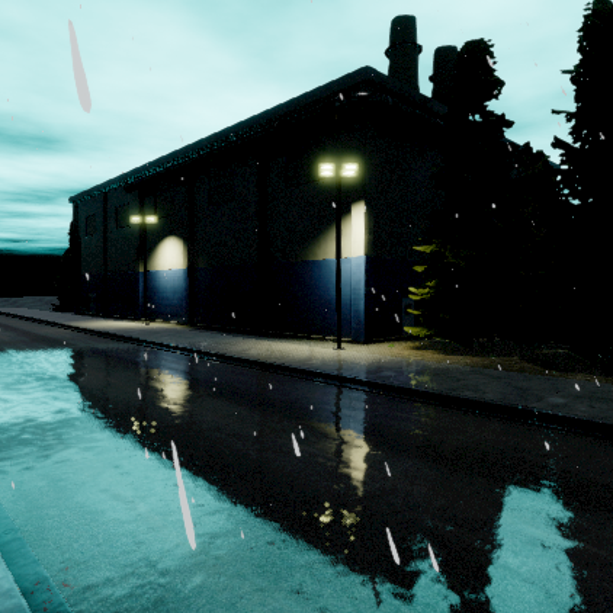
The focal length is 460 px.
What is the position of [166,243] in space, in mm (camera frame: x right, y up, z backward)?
(-13865, 6220, -45431)

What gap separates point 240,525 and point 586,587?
433 centimetres

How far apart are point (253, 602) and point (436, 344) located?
23743mm

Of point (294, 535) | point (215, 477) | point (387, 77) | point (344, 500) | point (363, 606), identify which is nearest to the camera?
point (363, 606)

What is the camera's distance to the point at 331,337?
29.7m

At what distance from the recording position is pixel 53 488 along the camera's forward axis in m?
7.88

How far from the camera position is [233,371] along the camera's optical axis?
63.2ft

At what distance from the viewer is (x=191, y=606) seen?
5002mm

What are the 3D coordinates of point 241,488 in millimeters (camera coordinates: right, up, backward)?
(-1107, -3100, -7938)

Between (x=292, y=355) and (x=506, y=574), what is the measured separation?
16.7 meters

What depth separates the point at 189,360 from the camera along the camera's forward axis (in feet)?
72.1

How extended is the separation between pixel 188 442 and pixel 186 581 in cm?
505

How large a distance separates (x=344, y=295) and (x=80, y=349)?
1579 centimetres

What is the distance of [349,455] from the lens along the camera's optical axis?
31.4 feet

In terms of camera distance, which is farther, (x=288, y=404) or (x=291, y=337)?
(x=291, y=337)

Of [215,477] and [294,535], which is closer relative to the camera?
[294,535]

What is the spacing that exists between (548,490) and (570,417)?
421cm

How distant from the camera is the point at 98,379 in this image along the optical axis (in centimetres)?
1735

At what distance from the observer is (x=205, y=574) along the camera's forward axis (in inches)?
219

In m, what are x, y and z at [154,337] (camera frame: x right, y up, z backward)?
(-9.83, -2.02, -29.84)

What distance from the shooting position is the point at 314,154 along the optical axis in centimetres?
3081

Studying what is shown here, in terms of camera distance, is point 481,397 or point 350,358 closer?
point 481,397

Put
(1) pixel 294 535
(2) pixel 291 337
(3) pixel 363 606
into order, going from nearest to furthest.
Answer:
(3) pixel 363 606 → (1) pixel 294 535 → (2) pixel 291 337
